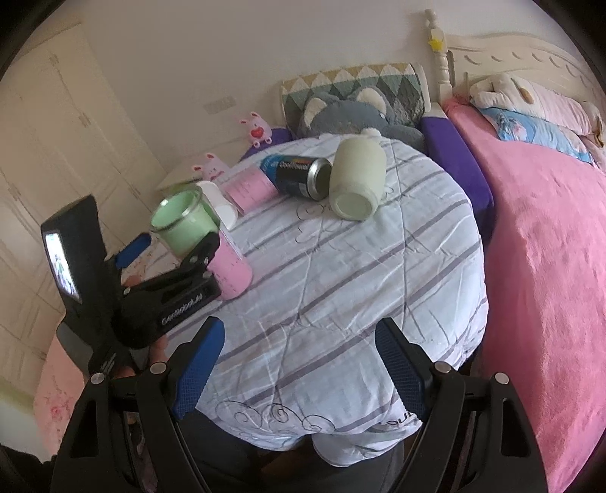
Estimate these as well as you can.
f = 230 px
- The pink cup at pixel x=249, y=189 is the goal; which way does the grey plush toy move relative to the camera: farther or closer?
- closer
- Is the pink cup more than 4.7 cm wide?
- yes
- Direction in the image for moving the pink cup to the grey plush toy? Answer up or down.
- up
